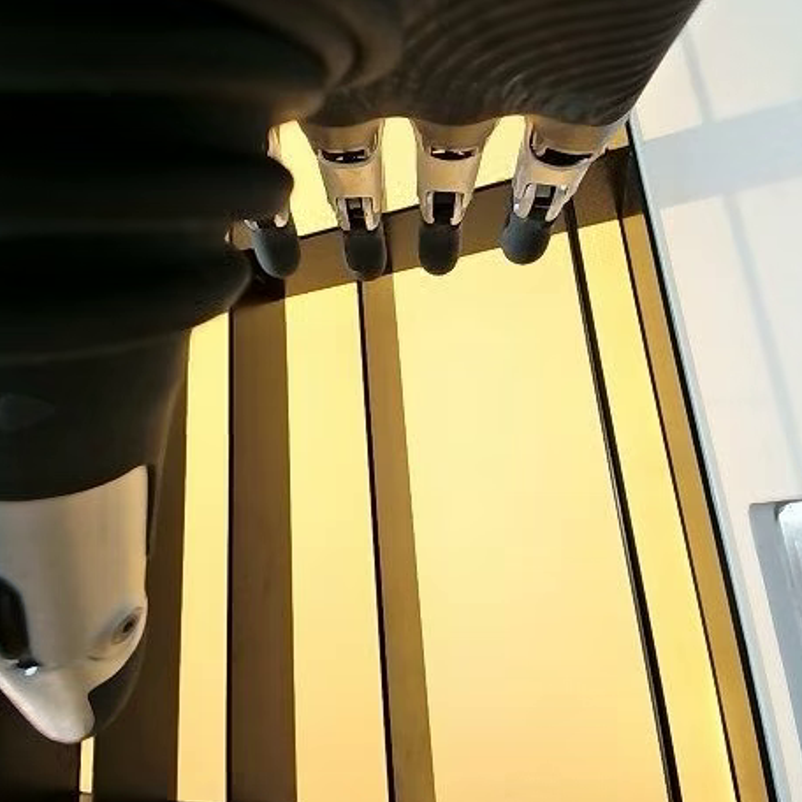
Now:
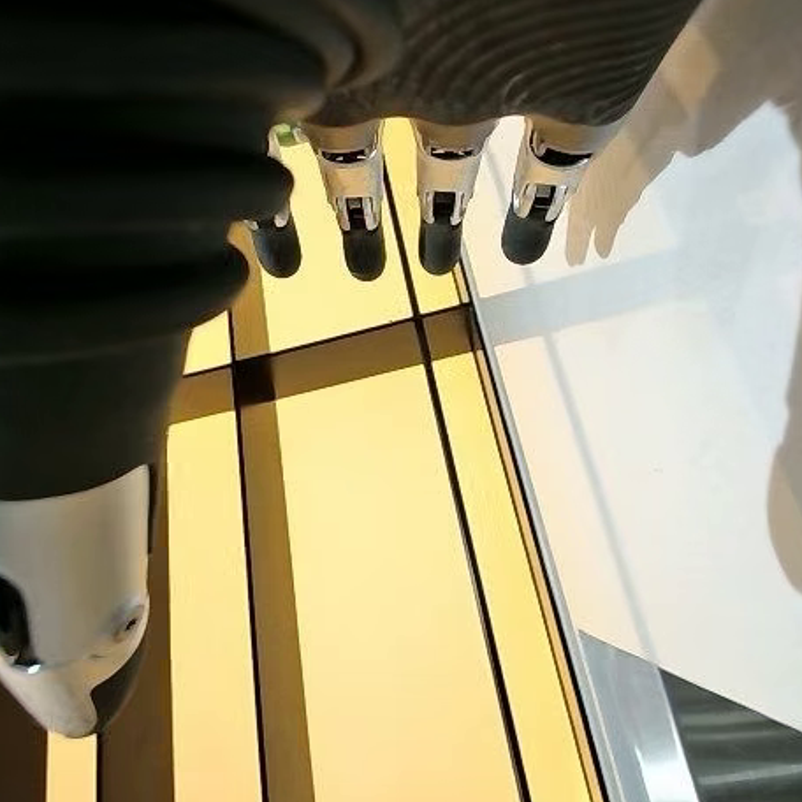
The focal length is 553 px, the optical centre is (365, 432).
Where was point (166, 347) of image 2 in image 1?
on the gripper
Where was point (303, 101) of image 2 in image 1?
on the gripper
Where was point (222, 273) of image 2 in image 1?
on the gripper
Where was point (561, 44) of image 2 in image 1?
on the gripper
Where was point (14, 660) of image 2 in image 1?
on the gripper
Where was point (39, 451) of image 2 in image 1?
on the gripper
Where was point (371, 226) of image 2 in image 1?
on the gripper
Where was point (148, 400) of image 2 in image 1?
on the gripper
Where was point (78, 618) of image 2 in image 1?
on the gripper
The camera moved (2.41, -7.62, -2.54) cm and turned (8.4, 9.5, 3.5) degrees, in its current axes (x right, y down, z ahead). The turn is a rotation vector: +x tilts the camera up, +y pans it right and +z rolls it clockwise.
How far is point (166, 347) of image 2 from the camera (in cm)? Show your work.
In image 1: it moves with the camera, so can't triangulate
Estimated depth ≈ 6.3 cm
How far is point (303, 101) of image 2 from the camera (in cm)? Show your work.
In image 1: it moves with the camera, so can't triangulate
Estimated depth ≈ 6.1 cm
